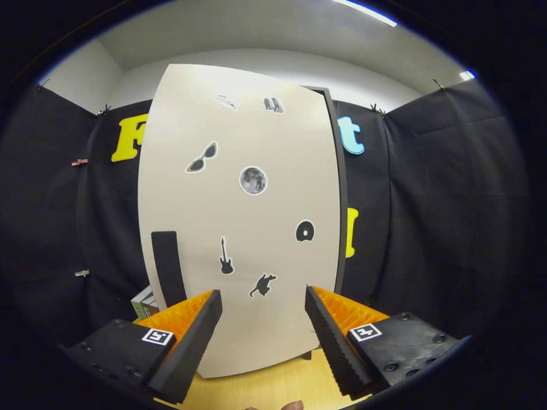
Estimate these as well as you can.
What's the camera depth reading for the point at (336, 312) in cm?
=> About 9.2 cm from the camera.
In this picture, how far from the camera is the point at (337, 333) in cm?
=> Roughly 6.7 cm from the viewpoint.
Does the gap between the lens and the point at (127, 142) exceed 30 cm? Return a boolean.
=> true
Give the depth of the point at (331, 327) relative to the camera. In cm, please.
=> The camera is 7.5 cm from the point at (331, 327).
Give an estimate of the distance between the point at (337, 333) and the point at (331, 327). In cm, please.
=> About 0.8 cm, straight-line.
What distance separates the point at (336, 312) from the point at (127, 142) in cm?
=> About 83.7 cm apart.
